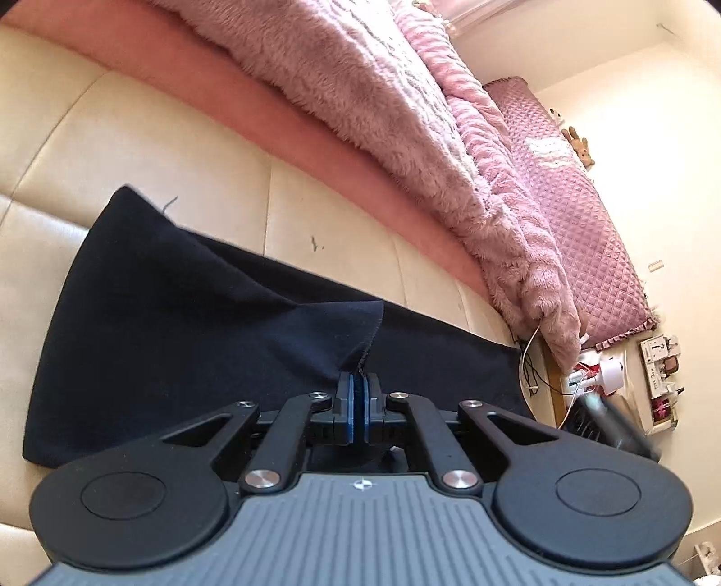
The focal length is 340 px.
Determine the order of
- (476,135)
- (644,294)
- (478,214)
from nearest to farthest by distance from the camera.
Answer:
(478,214), (476,135), (644,294)

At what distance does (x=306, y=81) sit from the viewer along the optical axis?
11.80 inches

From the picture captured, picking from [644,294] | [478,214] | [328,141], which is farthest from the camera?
[644,294]

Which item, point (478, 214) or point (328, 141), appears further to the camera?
point (478, 214)

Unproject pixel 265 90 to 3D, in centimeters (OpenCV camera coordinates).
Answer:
(-10.2, -22.7, 29.6)

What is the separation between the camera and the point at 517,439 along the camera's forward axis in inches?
3.13

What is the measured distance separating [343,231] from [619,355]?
53.57 inches

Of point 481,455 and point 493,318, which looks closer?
point 481,455

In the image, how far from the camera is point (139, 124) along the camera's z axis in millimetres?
189

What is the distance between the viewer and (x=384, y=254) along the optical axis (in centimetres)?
40.4

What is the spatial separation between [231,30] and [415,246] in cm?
38.4

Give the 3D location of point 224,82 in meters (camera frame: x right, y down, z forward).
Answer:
(-0.136, -0.218, 0.258)

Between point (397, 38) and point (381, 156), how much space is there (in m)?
0.97

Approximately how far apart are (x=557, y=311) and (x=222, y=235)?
0.70 metres

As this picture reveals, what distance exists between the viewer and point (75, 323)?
0.12 m

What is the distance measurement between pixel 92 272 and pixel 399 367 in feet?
0.94

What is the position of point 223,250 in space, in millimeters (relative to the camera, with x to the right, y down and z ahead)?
(-94, -35, 213)

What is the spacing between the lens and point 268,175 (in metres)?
0.29

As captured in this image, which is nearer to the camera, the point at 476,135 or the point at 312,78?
the point at 312,78

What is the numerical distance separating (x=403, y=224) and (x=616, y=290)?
1.28 m

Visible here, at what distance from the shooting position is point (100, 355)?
12.9cm

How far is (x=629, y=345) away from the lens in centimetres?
109.0

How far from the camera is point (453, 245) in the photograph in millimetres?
611
